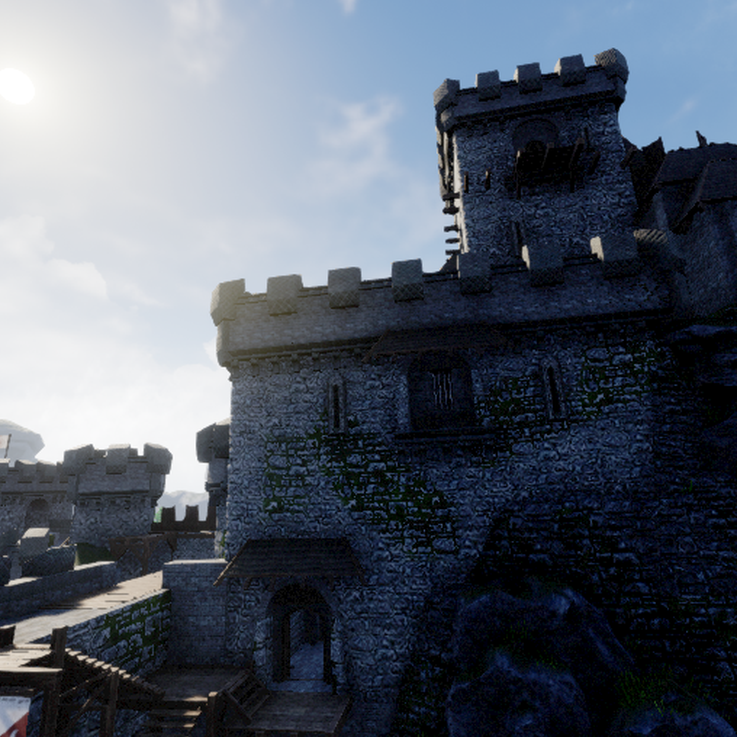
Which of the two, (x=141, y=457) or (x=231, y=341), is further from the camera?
(x=141, y=457)

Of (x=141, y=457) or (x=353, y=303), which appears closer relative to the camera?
(x=353, y=303)

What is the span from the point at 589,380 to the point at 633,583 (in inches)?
298

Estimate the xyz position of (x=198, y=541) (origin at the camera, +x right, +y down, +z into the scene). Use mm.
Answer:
(-13047, 13201, 36071)

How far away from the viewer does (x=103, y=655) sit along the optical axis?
16.4 meters

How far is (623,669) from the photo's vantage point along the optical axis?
1523 centimetres

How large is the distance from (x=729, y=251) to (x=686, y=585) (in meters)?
13.4

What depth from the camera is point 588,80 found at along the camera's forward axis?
92.2 feet

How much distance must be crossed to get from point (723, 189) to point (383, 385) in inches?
672

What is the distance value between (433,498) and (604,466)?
6.86 meters

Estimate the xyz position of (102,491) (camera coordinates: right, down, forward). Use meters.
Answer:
(-19.76, 9.04, 34.90)

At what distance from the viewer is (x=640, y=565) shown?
16.9 meters

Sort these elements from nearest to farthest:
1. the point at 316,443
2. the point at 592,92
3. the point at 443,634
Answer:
the point at 443,634
the point at 316,443
the point at 592,92

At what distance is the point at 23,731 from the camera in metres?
9.78

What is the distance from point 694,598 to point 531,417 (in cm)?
803

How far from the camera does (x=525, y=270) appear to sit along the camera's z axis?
2032 centimetres

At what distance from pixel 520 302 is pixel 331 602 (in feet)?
48.4

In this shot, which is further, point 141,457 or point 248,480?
point 141,457

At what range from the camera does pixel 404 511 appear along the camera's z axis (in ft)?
63.8

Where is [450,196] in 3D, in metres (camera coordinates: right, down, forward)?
(5.15, -10.86, 28.85)

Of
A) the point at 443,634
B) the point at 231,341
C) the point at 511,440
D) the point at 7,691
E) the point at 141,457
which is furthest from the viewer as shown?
the point at 141,457

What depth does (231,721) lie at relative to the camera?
53.8 feet

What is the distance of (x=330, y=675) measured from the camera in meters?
19.2
